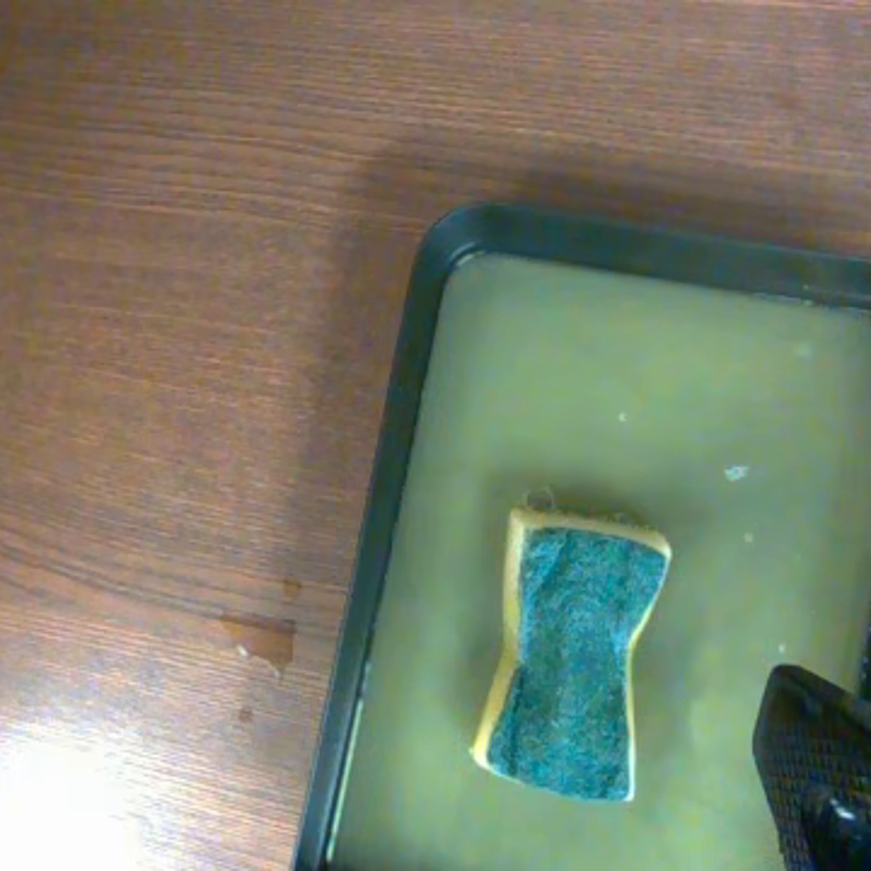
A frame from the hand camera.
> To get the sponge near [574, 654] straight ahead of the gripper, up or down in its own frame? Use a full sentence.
For pointing at the sponge near [574, 654], the required vertical shift in the end effector's frame is down.
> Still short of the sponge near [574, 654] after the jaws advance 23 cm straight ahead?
No.
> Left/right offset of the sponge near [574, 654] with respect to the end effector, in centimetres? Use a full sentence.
To be in line with the sponge near [574, 654], the fingertips should slide 6.8 cm right.
